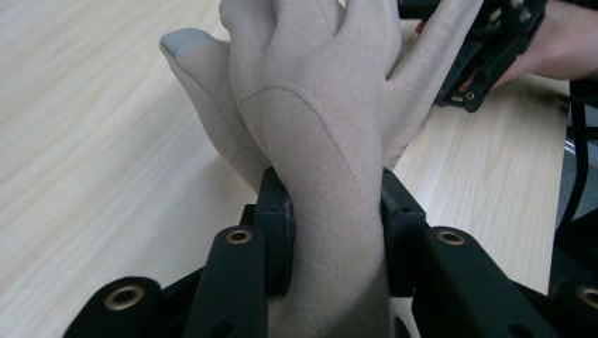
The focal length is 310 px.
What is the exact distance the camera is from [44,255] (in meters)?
0.183

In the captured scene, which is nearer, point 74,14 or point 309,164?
point 309,164

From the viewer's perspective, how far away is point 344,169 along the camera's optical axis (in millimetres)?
83

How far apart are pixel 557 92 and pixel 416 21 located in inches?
6.72

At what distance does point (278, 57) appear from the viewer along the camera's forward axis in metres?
0.093

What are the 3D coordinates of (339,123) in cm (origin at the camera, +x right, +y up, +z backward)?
(1.1, 1.3, -8.5)

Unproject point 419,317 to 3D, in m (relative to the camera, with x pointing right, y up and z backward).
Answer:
(0.030, -0.036, -0.075)

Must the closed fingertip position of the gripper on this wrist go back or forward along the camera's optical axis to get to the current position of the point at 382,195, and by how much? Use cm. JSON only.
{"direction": "back", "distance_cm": 2.6}

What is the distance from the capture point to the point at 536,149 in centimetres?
29.1

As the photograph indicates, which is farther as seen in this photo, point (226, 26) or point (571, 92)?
point (571, 92)

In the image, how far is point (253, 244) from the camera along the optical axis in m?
0.069

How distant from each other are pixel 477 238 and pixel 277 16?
0.230m

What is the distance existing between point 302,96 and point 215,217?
0.488ft

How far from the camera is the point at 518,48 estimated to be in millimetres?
220

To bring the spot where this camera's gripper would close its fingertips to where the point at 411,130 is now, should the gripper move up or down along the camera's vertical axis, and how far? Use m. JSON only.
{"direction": "up", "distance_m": 0.023}

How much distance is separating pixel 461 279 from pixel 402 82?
6.9 centimetres

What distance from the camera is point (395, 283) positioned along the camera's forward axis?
3.18 inches

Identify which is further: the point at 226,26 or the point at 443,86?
the point at 443,86

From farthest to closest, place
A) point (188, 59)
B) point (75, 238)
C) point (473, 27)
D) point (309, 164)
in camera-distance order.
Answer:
point (473, 27)
point (75, 238)
point (188, 59)
point (309, 164)

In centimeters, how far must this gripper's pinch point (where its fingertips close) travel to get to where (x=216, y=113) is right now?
5.2

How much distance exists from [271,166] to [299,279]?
0.136ft

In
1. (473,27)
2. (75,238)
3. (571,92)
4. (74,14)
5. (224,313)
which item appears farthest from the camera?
(571,92)

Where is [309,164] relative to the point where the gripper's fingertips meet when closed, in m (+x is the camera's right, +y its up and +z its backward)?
(-0.007, 0.009, 0.029)

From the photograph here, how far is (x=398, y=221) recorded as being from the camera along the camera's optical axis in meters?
0.079

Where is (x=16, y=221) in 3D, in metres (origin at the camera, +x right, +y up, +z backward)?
(-0.174, -0.032, -0.187)

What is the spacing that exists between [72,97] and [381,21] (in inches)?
9.16

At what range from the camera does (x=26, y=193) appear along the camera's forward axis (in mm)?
195
